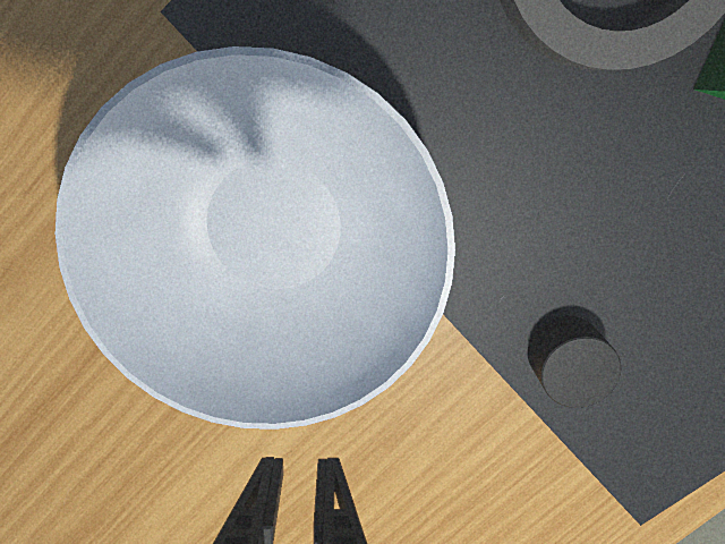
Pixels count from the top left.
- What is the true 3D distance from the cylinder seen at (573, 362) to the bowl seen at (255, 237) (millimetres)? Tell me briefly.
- Roughly 177 millimeters in a straight line.
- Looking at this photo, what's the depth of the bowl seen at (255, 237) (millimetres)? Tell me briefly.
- Around 311 millimeters.
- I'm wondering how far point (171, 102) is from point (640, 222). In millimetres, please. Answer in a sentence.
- My estimate is 241 millimeters.
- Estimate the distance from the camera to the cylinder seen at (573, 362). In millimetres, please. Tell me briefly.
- Around 308 millimeters.
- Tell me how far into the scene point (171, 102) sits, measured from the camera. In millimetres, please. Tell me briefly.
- Approximately 260 millimeters.
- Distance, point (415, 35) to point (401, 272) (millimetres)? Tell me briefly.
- Roughly 113 millimeters.
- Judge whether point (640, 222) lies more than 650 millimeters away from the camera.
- nope
